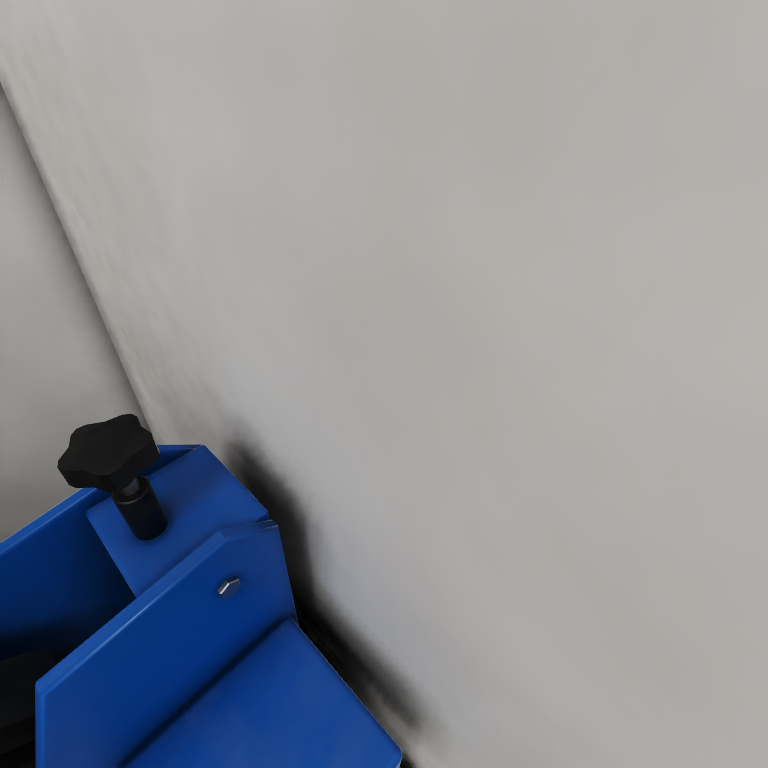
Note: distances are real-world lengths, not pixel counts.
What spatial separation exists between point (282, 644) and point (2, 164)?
1.849 ft

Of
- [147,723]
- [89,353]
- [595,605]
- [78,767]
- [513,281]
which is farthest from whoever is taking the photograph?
[89,353]

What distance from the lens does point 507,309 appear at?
141 mm

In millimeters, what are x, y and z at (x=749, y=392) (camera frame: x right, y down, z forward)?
(86, 2, 104)

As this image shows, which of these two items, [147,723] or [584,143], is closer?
[584,143]

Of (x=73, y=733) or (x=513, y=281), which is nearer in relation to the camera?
(x=513, y=281)

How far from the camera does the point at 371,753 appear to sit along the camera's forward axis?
0.341 metres

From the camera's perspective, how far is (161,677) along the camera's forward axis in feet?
1.051

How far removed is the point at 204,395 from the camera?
16.77 inches

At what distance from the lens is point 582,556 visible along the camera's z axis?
16.7 cm

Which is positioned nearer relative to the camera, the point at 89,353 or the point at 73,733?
the point at 73,733

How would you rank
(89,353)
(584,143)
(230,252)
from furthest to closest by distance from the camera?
(89,353) > (230,252) > (584,143)

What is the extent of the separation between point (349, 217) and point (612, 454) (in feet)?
0.416

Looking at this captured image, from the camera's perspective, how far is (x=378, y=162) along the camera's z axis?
151 millimetres

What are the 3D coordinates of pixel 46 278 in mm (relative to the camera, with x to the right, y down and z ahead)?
(-413, -129, 538)

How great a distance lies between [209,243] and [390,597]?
0.893 feet

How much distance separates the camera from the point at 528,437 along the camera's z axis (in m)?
0.159

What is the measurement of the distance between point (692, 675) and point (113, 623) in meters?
0.300

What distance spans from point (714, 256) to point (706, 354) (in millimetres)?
24

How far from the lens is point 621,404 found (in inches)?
5.04

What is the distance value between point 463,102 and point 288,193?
96 mm

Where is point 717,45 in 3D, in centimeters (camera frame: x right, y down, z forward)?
(6.2, -6.3, 8.2)

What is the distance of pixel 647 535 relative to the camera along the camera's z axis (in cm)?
14.2
